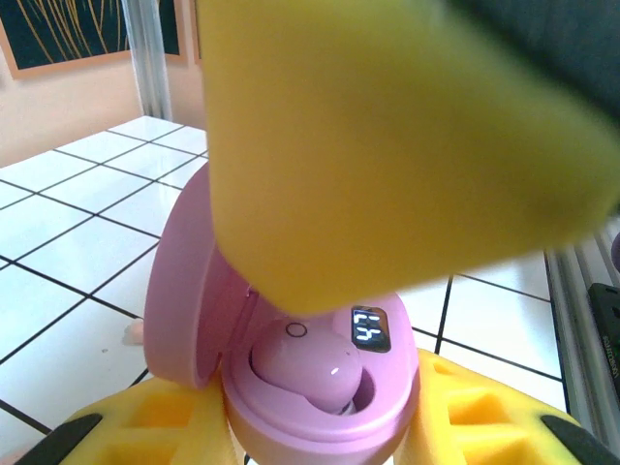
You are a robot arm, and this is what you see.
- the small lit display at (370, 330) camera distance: 8.3 cm.
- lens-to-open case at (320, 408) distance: 6.6 cm.
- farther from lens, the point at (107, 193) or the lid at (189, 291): The point at (107, 193).
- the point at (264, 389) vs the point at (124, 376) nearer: The point at (264, 389).
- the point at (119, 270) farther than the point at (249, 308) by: 28.7 cm.
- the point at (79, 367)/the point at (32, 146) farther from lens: The point at (32, 146).
